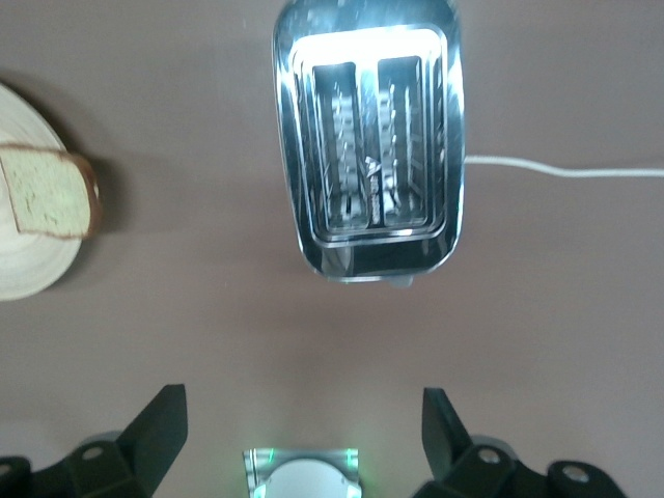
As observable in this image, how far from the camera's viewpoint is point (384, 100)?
0.339 meters

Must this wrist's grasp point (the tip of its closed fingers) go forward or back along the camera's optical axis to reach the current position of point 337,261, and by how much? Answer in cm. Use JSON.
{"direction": "forward", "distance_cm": 20.6}

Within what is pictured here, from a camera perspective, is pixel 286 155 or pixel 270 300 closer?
pixel 286 155

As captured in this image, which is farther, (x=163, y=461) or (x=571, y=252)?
(x=571, y=252)

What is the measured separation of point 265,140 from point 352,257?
0.767 feet

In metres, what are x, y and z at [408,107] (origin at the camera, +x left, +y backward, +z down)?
(-0.062, -0.338, -0.121)

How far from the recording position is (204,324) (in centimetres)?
60.4

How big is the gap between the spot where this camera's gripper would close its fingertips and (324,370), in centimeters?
47.8

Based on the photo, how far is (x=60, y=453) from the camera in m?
0.697

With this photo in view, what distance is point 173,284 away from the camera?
585mm

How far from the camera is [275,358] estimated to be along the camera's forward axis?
0.620m

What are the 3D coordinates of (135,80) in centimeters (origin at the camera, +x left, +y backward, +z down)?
(24.8, -49.6, -21.2)

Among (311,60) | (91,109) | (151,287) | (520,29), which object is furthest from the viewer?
(151,287)

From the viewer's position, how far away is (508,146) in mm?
508

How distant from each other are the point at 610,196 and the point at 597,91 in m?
0.136

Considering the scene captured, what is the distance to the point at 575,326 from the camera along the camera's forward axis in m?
0.587

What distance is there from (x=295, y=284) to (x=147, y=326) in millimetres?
239

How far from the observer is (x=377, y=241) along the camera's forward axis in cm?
36.1

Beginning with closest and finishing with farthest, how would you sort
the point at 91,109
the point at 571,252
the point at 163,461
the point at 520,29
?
the point at 163,461 → the point at 520,29 → the point at 91,109 → the point at 571,252

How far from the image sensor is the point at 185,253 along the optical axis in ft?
1.865

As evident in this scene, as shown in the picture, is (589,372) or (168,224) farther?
(589,372)

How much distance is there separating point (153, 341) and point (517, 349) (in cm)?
55.6

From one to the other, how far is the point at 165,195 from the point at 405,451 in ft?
1.826

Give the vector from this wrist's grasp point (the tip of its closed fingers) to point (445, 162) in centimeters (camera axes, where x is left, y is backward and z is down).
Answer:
(-10.5, -17.6, -13.5)

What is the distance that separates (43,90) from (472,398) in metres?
0.745

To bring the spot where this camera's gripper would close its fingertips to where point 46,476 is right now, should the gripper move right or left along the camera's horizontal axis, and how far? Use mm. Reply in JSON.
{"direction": "left", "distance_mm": 64}

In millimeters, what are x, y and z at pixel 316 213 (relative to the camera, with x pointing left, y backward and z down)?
(16, -358, -33)
